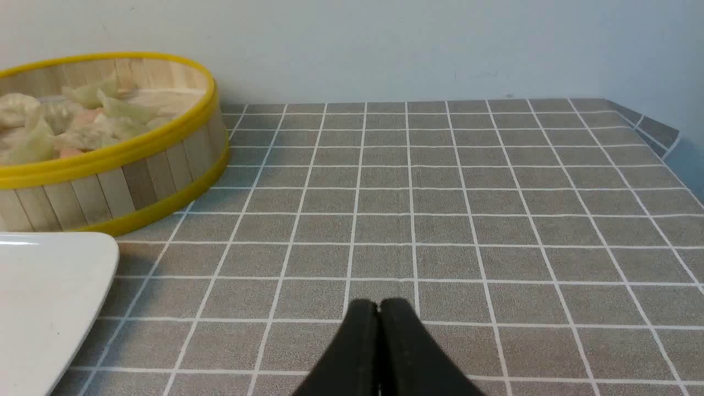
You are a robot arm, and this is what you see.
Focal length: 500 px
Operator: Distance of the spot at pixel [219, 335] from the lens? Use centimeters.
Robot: Approximately 31.2 centimeters.
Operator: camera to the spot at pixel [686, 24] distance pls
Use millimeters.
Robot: Approximately 539 millimeters.
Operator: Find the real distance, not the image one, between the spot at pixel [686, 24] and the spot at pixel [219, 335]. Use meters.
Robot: Approximately 0.567 meters.
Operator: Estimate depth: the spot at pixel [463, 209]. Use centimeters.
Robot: Approximately 41.4 centimeters.
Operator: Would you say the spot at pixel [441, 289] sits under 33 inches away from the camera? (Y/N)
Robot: Y.
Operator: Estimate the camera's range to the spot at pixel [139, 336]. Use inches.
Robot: Approximately 12.3 inches.
